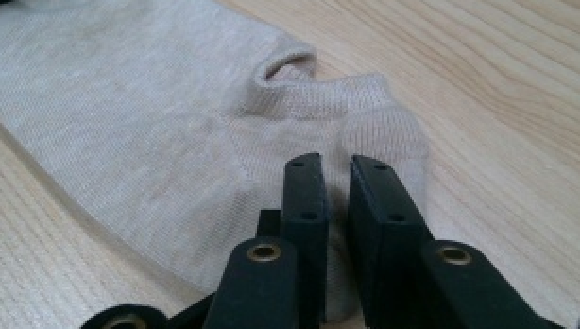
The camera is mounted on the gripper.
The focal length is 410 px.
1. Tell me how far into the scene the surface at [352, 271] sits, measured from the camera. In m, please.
Roughly 0.089 metres from the viewpoint.
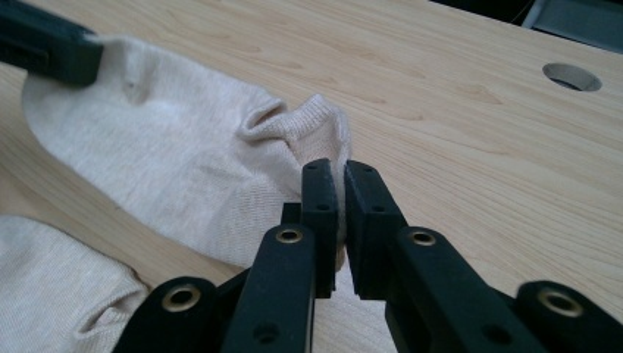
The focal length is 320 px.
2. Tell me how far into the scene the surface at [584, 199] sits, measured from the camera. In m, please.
Roughly 0.201 metres from the viewpoint.
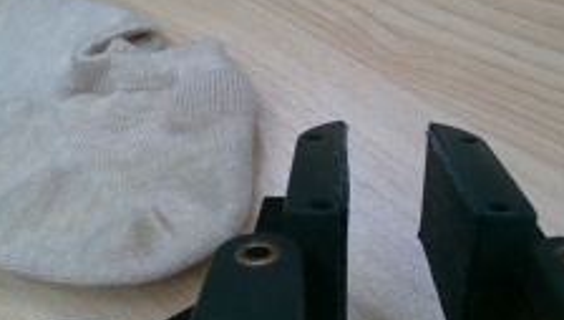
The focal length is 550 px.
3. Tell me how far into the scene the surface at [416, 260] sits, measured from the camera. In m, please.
Roughly 0.130 metres from the viewpoint.
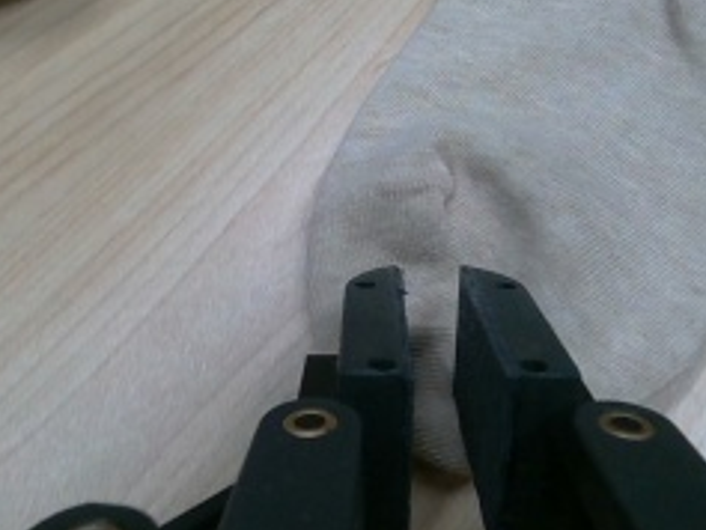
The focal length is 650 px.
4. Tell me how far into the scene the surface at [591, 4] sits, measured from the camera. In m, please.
Roughly 0.142 metres from the viewpoint.
